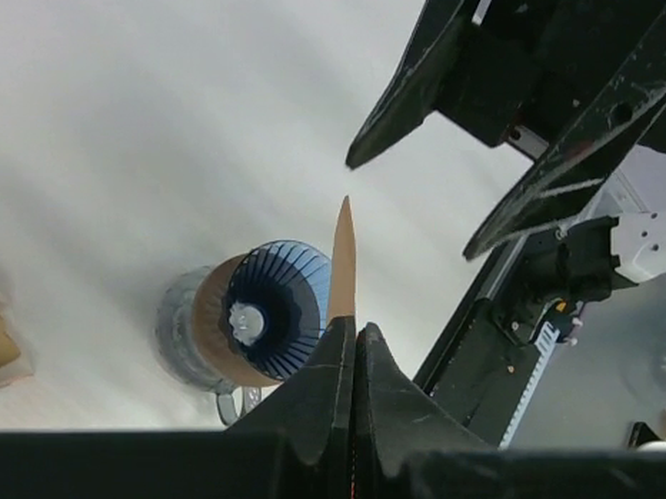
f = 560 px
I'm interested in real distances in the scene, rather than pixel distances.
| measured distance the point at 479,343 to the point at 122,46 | 496 millimeters |
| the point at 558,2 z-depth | 242 millimeters |
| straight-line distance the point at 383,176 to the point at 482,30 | 389 millimeters |
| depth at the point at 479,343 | 663 millimeters |
